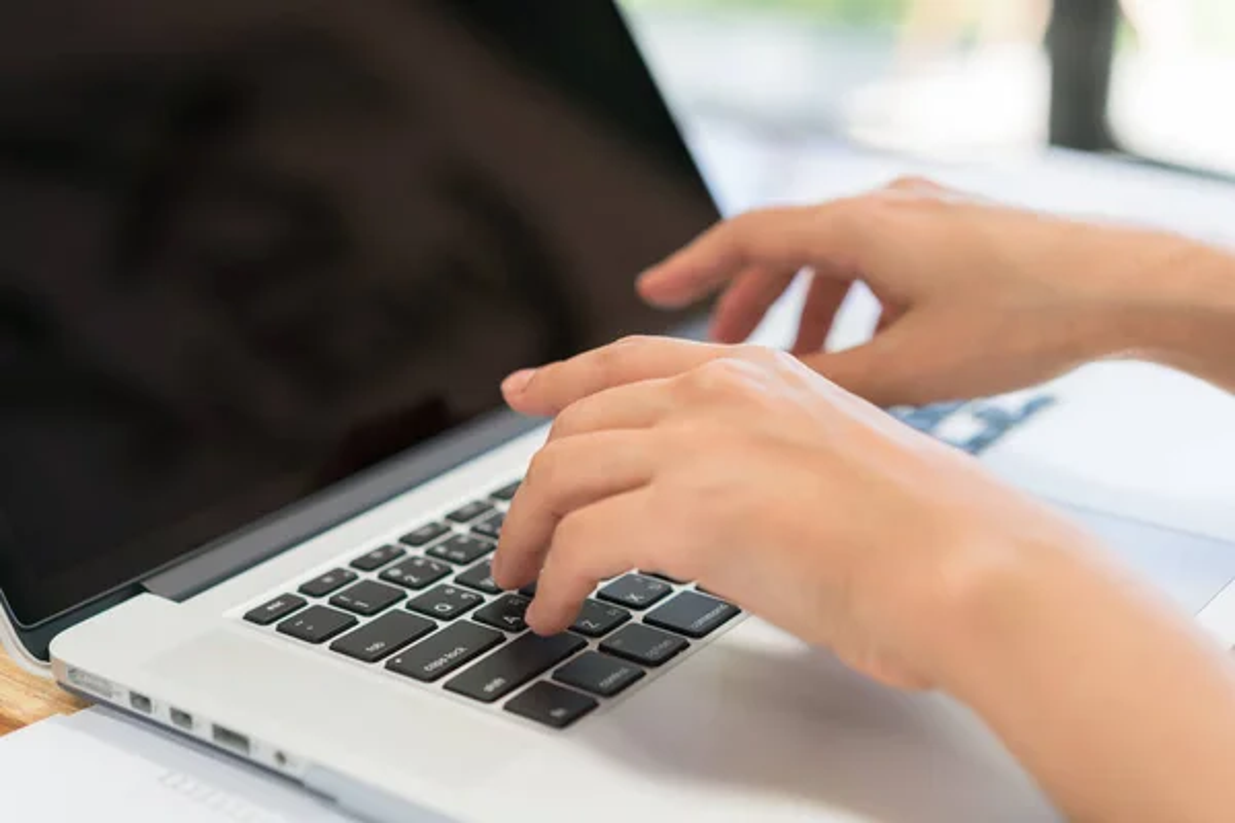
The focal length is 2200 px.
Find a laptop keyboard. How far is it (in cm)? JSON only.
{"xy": [486, 622], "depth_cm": 58.4}
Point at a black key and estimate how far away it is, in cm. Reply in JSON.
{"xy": [515, 665], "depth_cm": 56.2}
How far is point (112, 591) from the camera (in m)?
0.603
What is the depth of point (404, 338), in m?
0.691
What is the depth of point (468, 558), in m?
0.619
